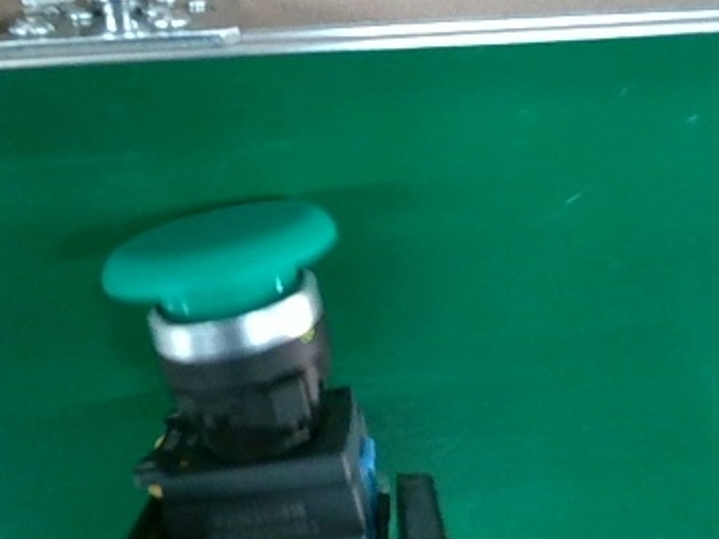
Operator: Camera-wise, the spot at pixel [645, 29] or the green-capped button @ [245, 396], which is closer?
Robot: That would be the green-capped button @ [245, 396].
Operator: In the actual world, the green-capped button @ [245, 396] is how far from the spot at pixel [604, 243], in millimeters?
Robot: The distance is about 85 millimeters.
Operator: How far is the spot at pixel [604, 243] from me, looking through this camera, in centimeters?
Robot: Close to 16.4 centimeters.
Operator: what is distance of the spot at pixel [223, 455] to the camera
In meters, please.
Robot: I'd say 0.123 meters.
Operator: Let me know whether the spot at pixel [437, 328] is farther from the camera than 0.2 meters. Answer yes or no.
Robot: No
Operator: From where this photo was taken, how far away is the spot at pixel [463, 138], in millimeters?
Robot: Somewhere near 149 millimeters.
